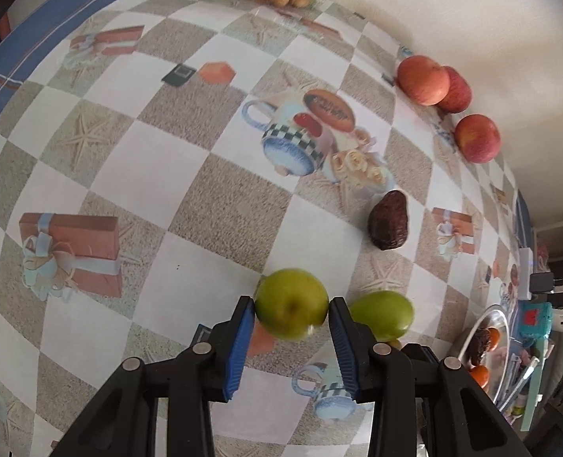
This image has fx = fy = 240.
**Question:** How far away from the viewer does the point at (x=247, y=52) sit, in cm? No need to be exact. Number only.
**Answer:** 18

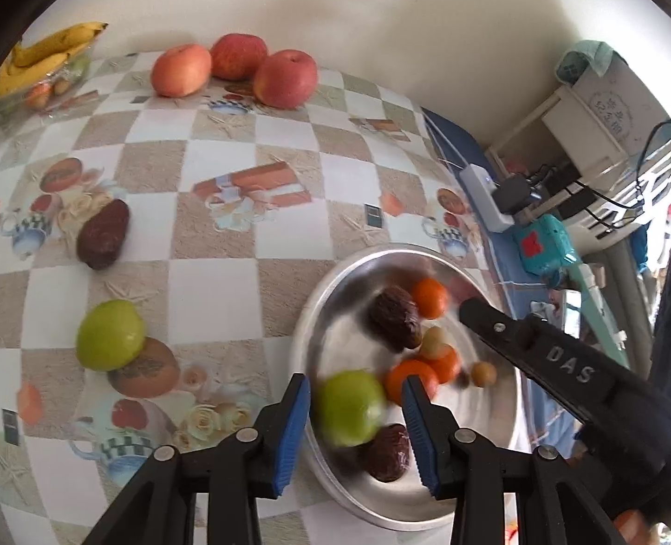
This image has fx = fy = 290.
**Question:** How far away from the viewer does the point at (x=185, y=354) sit, in cm? No need to be exact. Number only.
**Answer:** 16

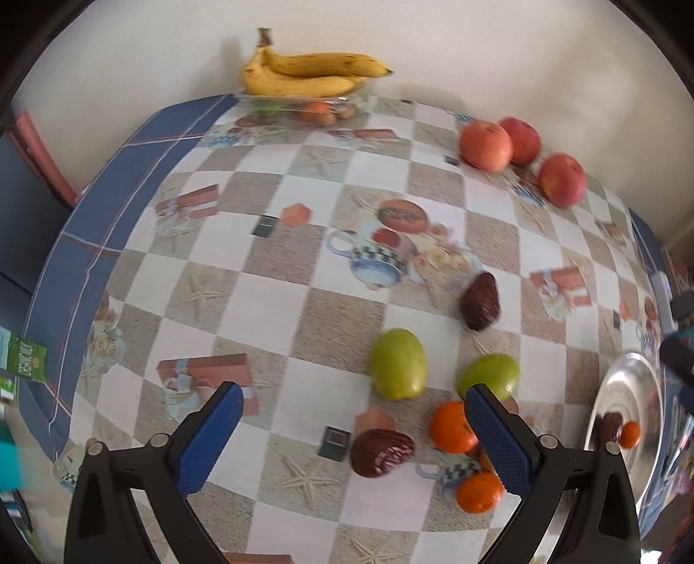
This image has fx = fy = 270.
**Question:** How far away from the viewer does the point at (x=515, y=217) sit, in cm? No need to be exact. Number only.
**Answer:** 25

